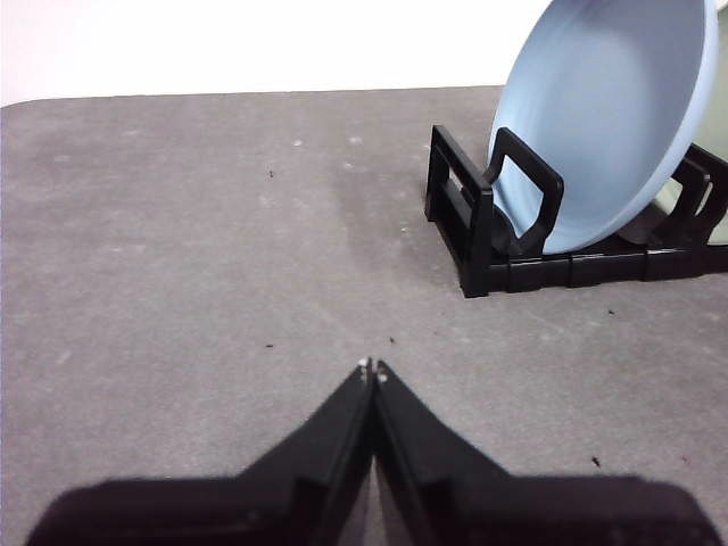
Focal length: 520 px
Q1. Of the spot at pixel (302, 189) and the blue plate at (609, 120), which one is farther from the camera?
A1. The spot at pixel (302, 189).

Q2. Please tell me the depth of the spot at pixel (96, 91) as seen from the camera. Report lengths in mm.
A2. About 667 millimetres.

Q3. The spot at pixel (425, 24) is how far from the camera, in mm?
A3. About 691 millimetres.

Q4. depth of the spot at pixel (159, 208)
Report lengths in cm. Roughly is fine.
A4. About 43 centimetres.

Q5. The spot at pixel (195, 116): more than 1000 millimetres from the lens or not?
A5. No.

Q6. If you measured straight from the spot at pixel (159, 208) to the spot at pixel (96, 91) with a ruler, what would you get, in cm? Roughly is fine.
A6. About 35 centimetres.

